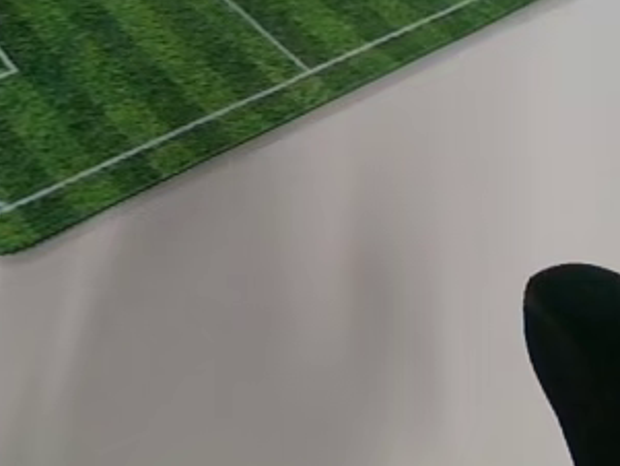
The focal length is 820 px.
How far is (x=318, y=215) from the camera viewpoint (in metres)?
0.22

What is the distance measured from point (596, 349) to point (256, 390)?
4.23 inches

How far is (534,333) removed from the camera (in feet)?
0.32

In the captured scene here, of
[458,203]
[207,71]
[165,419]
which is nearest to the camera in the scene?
[165,419]

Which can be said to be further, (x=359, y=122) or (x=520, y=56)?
(x=520, y=56)

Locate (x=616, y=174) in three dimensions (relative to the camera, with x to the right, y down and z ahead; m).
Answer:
(0.085, -0.016, 0.238)

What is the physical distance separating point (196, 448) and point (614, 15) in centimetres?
21.0

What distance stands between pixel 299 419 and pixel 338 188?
7.0 cm

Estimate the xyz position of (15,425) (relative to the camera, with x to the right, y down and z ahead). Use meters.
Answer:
(-0.064, 0.042, 0.171)

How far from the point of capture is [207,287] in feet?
0.66

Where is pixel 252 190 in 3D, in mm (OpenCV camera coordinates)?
(-16, -12, 222)

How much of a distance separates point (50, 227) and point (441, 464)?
0.11m

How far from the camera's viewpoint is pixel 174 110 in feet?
0.78

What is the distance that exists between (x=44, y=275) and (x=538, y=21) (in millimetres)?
185

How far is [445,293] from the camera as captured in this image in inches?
8.08

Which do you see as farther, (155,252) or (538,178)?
(538,178)

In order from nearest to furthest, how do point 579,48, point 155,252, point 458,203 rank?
point 155,252, point 458,203, point 579,48

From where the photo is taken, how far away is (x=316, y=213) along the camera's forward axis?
0.22m

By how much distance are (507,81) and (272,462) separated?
14.7 centimetres

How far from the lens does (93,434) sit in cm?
17.2

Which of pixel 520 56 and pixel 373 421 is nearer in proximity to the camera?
pixel 373 421

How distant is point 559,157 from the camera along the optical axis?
0.24 metres

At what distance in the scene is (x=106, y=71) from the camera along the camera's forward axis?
246 mm
